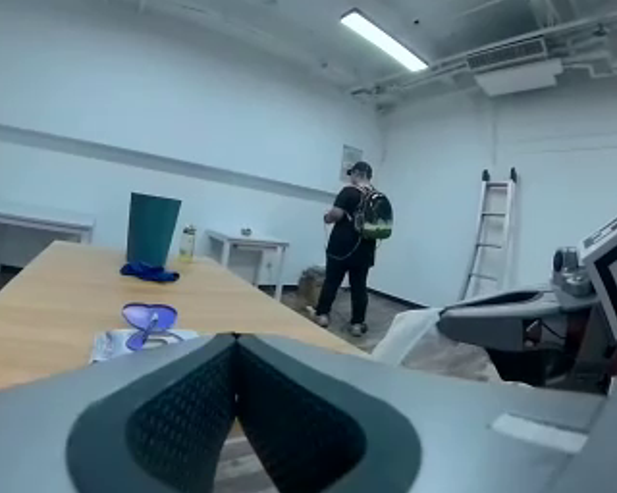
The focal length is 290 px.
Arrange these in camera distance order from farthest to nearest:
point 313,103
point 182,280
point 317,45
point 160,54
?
point 313,103 > point 317,45 > point 160,54 > point 182,280

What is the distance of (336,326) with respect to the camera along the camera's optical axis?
120.17 inches

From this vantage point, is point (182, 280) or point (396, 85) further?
point (396, 85)

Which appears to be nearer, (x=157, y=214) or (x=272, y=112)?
(x=157, y=214)

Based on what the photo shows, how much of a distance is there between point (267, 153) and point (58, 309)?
3255mm

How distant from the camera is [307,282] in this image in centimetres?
401.8

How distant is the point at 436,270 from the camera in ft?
13.09

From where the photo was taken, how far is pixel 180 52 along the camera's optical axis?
2500mm

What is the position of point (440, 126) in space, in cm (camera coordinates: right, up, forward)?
(199.2, 166.6, 400.2)

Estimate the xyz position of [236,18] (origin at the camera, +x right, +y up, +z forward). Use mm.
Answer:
(-671, 2462, 2472)

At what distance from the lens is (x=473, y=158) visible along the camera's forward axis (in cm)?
368.2

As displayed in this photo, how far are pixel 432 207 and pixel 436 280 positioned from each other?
994 mm

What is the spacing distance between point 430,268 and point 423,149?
172.5 centimetres

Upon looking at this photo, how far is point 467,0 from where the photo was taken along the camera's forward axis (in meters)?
2.34

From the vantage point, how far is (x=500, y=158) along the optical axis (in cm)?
342.4

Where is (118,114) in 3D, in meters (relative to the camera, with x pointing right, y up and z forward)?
(-1.856, 1.292, 2.267)

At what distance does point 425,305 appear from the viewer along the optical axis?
159.61 inches

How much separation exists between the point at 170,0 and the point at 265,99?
1.61 m

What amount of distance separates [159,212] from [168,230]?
90mm

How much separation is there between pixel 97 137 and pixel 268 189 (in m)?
2.13

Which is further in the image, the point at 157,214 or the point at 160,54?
the point at 160,54

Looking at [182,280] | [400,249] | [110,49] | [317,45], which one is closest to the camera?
[182,280]

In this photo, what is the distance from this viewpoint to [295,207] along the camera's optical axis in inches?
154.88
